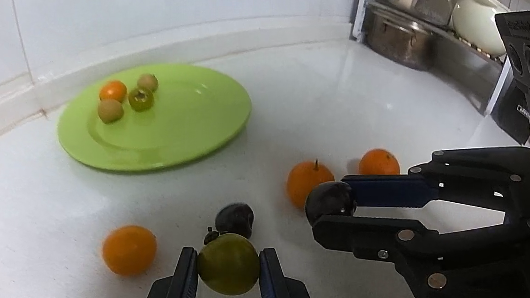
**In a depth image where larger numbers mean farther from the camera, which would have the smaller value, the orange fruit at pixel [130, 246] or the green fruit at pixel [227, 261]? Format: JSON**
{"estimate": "the green fruit"}

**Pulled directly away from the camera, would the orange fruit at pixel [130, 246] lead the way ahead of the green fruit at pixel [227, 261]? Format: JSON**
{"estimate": "yes"}

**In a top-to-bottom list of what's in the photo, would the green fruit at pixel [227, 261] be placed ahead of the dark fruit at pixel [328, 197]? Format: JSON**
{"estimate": "no"}

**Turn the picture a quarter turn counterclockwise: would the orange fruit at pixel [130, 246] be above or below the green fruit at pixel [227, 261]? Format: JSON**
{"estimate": "below"}

